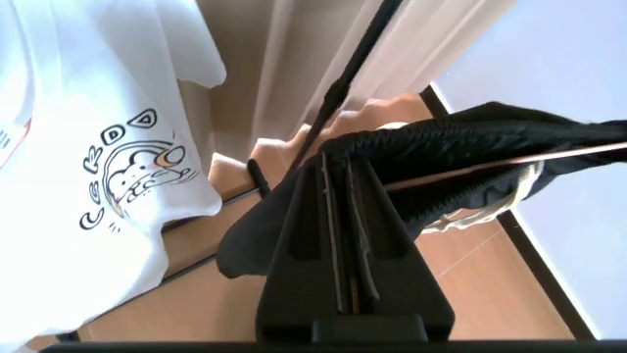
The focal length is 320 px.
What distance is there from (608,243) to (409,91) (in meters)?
1.019

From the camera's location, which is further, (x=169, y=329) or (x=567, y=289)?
(x=567, y=289)

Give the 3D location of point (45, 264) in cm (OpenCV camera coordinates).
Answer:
(-26.0, 8.6, 31.4)

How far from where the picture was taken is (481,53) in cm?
135.8

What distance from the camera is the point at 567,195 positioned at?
125.8 centimetres

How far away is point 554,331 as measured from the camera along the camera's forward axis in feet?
4.660

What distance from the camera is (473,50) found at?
137.9 cm

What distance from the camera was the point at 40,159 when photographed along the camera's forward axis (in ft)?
0.881

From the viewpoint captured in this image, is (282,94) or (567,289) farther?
(567,289)

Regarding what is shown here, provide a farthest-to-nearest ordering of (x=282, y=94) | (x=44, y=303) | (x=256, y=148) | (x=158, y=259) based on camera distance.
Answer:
1. (x=256, y=148)
2. (x=282, y=94)
3. (x=158, y=259)
4. (x=44, y=303)

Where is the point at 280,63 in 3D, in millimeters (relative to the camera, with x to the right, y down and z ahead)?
(-85, -316, 900)

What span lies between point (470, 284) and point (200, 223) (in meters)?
1.190

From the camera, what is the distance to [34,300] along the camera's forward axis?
30.8 cm

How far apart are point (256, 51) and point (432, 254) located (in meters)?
1.177

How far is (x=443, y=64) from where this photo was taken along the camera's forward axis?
4.722 feet

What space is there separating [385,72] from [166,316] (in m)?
1.190

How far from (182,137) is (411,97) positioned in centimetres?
146.6

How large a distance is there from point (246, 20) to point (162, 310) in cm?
98.6

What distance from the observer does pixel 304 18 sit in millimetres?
741

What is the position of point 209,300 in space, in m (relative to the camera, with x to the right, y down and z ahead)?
(-0.363, 0.441, 1.145)

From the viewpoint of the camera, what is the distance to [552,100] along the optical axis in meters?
1.187

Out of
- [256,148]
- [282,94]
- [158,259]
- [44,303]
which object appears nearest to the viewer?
[44,303]
